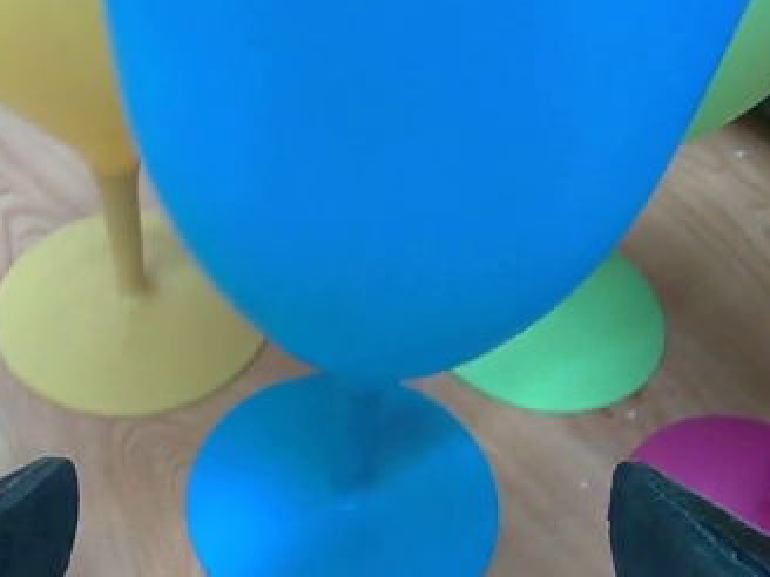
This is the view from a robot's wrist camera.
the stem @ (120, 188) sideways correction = Left 5.3 centimeters.
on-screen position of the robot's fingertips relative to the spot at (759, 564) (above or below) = Above.
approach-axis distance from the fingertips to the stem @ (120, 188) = 8.7 centimeters.
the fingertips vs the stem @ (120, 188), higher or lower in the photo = Lower.
